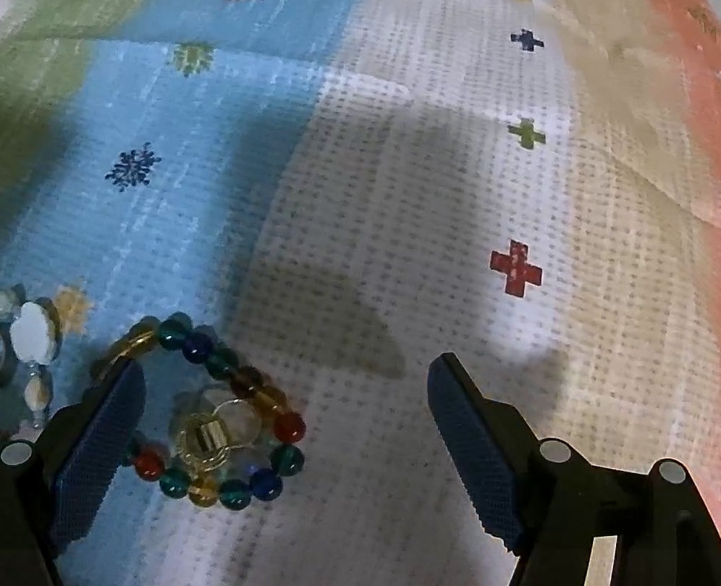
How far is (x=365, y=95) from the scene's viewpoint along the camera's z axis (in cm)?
16.2

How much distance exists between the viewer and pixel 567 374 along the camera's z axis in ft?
0.449

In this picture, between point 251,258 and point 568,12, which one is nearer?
point 251,258

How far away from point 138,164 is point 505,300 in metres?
0.139

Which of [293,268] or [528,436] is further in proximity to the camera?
[293,268]

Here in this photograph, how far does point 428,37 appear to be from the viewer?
0.177m

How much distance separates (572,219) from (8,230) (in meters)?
0.217

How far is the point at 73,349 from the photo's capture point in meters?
0.125

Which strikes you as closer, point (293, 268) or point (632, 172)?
point (293, 268)

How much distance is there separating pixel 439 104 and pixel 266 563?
0.172m

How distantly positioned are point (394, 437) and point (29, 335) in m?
0.125

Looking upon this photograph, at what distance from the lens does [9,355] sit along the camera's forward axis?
119mm

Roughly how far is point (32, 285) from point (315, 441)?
0.371 ft

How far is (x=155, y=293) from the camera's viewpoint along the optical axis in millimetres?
133

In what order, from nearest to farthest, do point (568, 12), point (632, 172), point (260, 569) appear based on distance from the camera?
point (260, 569) → point (632, 172) → point (568, 12)

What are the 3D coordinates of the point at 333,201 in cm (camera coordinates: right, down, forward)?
(-0.9, -3.0, 14.7)

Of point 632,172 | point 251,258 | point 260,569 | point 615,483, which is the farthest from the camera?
point 632,172

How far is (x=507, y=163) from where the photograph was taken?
15.7cm

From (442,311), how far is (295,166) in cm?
7.0

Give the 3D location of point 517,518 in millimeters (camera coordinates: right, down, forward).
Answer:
(29, 40, 69)

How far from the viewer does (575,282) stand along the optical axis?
0.479ft

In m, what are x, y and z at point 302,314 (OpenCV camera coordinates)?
(-0.018, 0.007, 0.135)

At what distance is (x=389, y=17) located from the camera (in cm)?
18.0
